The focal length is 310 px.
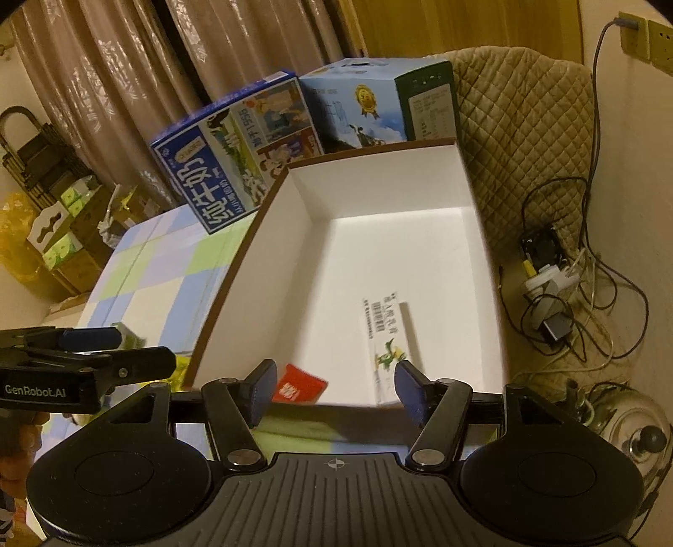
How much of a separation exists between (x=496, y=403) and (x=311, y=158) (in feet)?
1.350

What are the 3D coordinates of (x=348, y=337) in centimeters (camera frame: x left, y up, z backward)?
(-1.6, -5.3, -36.0)

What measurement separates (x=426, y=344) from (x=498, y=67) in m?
0.543

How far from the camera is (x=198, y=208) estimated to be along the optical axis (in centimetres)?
55.3

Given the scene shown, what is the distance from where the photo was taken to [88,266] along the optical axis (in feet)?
3.666

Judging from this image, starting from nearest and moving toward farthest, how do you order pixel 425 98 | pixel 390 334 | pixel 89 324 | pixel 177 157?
pixel 390 334
pixel 425 98
pixel 177 157
pixel 89 324

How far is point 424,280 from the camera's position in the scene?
377mm

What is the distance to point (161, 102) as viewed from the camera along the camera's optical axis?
125.6 cm

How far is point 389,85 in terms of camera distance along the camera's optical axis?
1.142ft

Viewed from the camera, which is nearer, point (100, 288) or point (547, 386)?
point (547, 386)

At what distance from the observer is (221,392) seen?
88mm

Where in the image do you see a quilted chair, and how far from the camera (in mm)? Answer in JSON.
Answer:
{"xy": [526, 126], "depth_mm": 505}

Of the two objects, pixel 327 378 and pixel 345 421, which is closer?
pixel 345 421

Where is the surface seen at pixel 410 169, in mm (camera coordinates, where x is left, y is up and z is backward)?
(-105, 168, -405)

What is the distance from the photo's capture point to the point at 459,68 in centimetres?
44.8

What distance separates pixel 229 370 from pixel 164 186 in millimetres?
1799

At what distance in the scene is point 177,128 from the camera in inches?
17.18

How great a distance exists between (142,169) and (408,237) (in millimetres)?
1792
